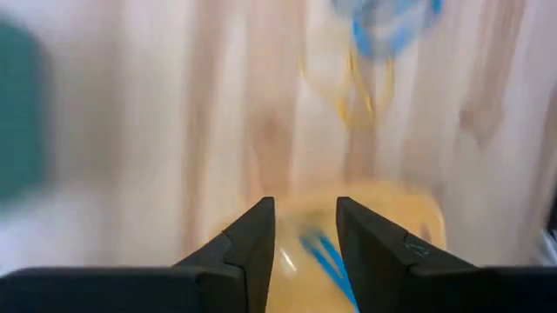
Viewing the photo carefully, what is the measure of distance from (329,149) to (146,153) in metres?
0.147

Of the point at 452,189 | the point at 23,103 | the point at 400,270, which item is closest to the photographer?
the point at 400,270

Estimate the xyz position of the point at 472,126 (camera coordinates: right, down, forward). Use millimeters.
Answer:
(160, -27, 234)

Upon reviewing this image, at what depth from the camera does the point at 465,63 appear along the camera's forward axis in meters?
0.224

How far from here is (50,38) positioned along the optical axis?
206 mm

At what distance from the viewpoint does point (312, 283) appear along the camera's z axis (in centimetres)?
24.6

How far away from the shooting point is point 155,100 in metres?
0.218

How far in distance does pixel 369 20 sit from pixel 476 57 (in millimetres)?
93

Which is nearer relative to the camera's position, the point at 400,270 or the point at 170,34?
the point at 400,270

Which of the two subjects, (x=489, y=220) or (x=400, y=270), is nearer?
(x=400, y=270)

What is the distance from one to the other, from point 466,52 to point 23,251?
398mm

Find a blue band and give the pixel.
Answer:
(322,256)

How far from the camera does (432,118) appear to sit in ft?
0.759

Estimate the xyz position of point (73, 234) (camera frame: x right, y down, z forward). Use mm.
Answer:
(-173, 63, 232)

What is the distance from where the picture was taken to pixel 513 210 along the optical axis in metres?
0.249

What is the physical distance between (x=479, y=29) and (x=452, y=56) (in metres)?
0.028

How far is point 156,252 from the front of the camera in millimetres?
239

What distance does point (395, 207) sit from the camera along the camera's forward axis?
232mm
